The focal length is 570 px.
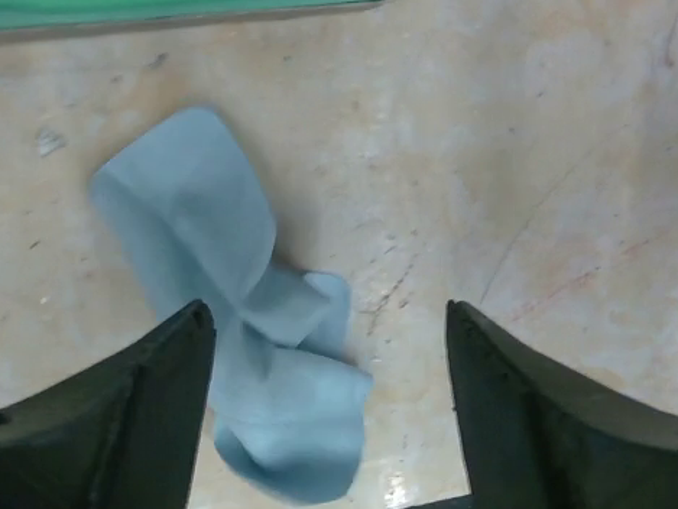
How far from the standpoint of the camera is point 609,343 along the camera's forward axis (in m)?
0.251

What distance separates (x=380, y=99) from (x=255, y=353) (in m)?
0.099

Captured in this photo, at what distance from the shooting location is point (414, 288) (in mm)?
221

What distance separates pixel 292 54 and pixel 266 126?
1.01 inches

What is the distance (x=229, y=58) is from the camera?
18.4cm

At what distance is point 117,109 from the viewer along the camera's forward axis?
0.179m

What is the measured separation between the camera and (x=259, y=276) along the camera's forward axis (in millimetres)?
186

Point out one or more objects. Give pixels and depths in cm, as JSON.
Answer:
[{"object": "crumpled blue cloth", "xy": [246, 327], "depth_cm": 18.7}]

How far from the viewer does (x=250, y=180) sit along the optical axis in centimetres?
18.9

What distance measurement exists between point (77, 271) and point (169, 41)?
0.270 feet

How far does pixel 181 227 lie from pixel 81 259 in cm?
3.6

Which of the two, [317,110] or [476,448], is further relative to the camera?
[317,110]

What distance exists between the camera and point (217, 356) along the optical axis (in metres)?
0.185

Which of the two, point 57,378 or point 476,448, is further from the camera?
point 57,378

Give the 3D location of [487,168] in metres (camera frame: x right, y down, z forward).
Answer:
(0.057, -0.033, 0.216)

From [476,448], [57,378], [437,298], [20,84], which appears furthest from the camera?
[437,298]

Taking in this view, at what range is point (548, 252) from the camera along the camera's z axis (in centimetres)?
23.2

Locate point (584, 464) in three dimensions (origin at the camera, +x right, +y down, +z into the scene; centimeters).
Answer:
(2.9, 2.5, 6.8)
